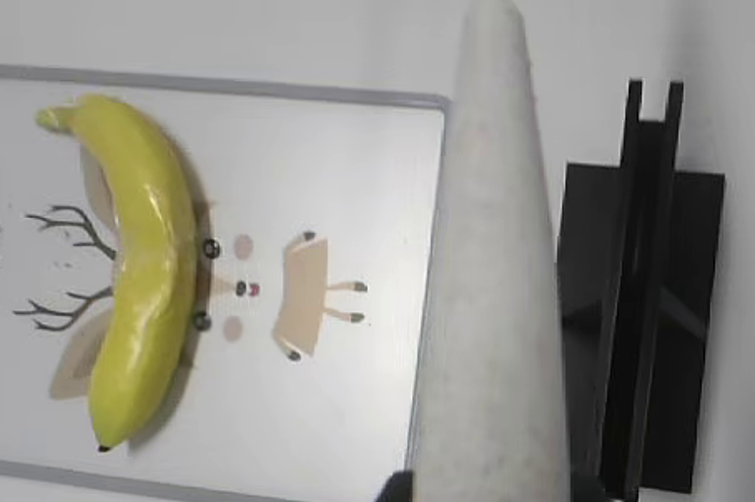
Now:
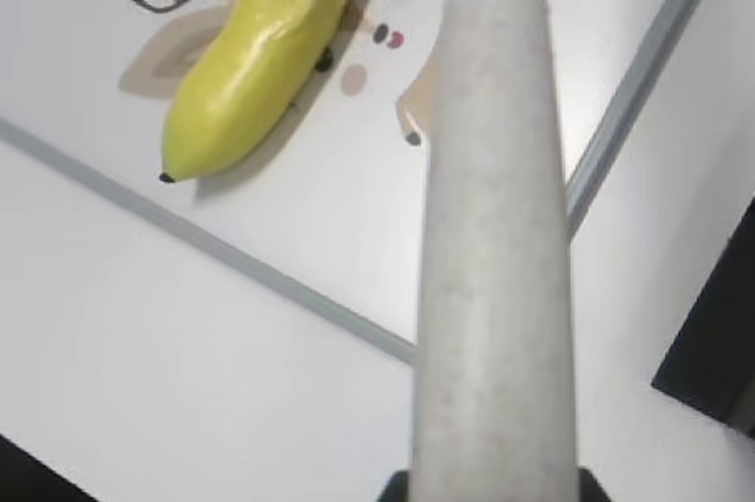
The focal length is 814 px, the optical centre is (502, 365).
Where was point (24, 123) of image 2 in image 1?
out of view
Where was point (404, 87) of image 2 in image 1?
[273, 321]
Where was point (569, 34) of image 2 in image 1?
[380, 245]
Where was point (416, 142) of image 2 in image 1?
[297, 358]
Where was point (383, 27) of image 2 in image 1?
[241, 283]
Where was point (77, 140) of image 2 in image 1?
[28, 445]
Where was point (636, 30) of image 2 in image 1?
[426, 228]
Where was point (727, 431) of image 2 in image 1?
hidden
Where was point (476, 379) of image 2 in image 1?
moved
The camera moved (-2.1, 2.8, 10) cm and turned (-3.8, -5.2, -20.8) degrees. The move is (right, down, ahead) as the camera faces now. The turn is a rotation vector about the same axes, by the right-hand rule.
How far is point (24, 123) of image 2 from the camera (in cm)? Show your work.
Same point in image 1: out of view, so can't triangulate
Estimated depth ≈ 37.4 cm
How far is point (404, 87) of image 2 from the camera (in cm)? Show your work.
Same point in image 1: (273, 321)
Lens distortion: small
Without the rotation = (273, 321) rotated by (3.8, 5.2, 20.8) degrees = (387, 204)
Disparity in y = 204 - 87 = 117 px
Pixels from centre = 204 - 365 = -161 px
Depth = (focal length * move down - pixels from centre * move ahead) / disparity = (814 * 2.8 - (-161) * 10) / 117 = (2279.2 - (-1610)) / 117 = 3889.2 / 117 = 33.2 cm
